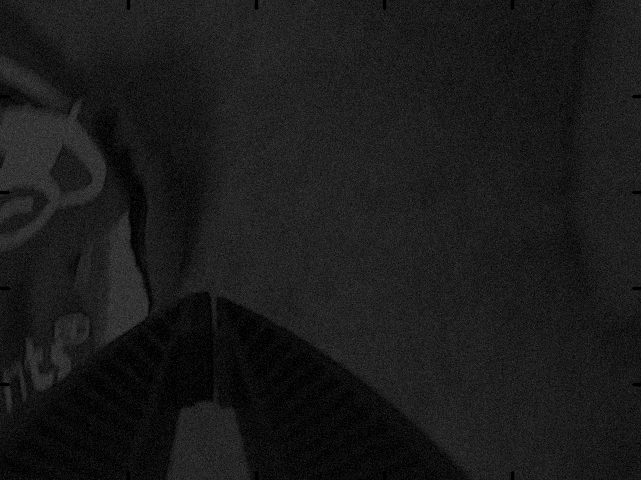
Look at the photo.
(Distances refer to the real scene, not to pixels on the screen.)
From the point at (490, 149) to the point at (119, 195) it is 14 cm.
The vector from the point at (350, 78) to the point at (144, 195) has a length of 9 cm.
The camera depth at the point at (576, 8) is 27 cm.
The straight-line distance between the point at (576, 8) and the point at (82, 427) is 24 cm.
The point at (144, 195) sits 24 cm from the camera.
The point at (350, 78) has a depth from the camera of 27 cm.
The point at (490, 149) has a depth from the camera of 27 cm.
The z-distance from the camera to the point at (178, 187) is 25 cm.
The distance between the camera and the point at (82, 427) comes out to 9 cm.
